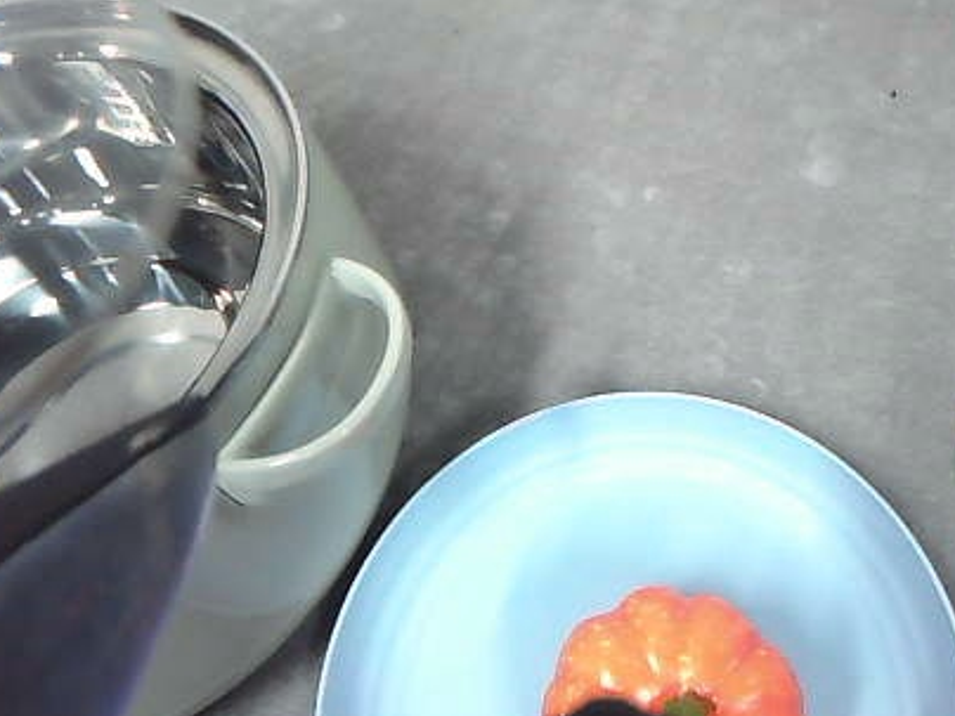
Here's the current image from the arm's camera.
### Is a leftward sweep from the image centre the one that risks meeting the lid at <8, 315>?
yes

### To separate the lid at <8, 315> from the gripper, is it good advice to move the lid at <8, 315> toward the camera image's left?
yes

